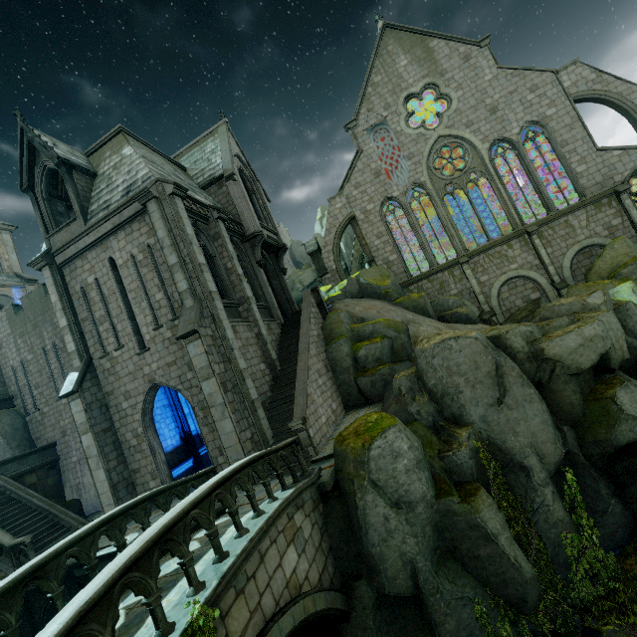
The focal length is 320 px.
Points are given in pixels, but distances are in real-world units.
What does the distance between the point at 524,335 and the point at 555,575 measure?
7.06 meters

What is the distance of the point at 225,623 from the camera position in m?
4.89

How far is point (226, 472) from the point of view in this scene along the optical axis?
636 cm

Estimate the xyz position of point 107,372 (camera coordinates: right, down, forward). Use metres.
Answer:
(-9.67, 2.49, 14.63)

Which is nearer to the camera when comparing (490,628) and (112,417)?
(490,628)

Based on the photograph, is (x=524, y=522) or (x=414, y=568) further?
(x=524, y=522)

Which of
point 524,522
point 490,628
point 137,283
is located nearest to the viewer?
point 490,628

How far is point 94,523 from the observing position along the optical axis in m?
6.69

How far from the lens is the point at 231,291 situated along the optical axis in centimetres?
1614

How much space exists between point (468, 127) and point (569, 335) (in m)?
20.8

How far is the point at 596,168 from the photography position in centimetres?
2212

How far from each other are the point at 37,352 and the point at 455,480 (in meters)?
25.2

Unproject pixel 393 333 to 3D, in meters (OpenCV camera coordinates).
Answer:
(4.05, 0.83, 17.16)

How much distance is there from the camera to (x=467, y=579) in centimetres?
827

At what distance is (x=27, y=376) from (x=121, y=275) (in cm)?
1379

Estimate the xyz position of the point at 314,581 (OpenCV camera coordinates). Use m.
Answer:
(-0.10, 6.01, 7.27)

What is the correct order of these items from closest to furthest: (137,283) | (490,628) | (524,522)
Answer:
(490,628) < (524,522) < (137,283)

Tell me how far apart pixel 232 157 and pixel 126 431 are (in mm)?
17073

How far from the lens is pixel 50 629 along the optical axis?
3.34 meters

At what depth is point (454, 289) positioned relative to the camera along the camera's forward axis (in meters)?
24.5

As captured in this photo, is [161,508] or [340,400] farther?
[340,400]

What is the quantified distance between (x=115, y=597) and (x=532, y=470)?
10804 mm

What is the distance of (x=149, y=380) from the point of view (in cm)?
1397
